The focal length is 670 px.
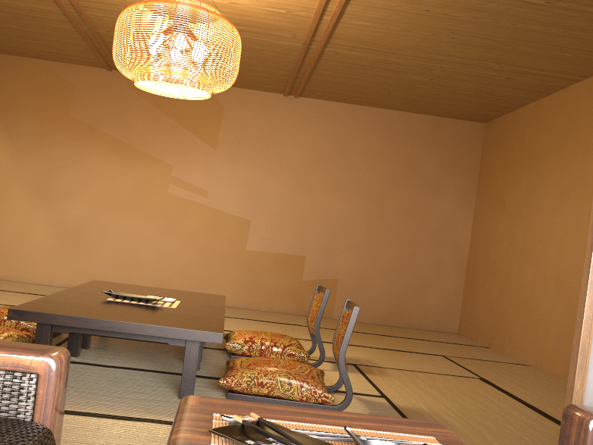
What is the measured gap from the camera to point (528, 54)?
5328 mm

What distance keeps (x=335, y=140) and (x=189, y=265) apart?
221 centimetres

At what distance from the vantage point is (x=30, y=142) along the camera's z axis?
750 cm

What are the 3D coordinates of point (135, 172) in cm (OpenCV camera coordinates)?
(-182, -57, 761)

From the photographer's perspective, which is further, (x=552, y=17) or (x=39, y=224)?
(x=39, y=224)

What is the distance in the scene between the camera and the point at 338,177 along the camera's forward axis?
7.83 meters

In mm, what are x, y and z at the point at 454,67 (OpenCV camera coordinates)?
(1368, -1334, 5927)

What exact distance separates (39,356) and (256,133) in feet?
21.5

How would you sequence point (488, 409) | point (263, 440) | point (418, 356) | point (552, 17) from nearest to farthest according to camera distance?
point (263, 440) < point (488, 409) < point (552, 17) < point (418, 356)

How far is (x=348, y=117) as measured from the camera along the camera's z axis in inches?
310

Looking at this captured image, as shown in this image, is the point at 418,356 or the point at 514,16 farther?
the point at 418,356

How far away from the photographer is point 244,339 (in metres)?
4.43

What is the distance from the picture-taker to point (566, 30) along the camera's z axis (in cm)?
473

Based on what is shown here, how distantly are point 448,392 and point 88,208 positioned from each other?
483cm

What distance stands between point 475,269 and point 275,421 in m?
6.81

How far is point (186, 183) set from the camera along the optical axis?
25.1 ft

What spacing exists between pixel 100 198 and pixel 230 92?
1913 millimetres

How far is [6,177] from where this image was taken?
747 cm

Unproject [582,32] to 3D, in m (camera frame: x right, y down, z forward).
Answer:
(1.96, -1.30, 4.74)

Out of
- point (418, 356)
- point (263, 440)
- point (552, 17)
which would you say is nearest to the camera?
point (263, 440)

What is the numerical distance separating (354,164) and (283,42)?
236cm

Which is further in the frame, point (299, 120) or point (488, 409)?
point (299, 120)

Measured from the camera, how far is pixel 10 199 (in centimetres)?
746
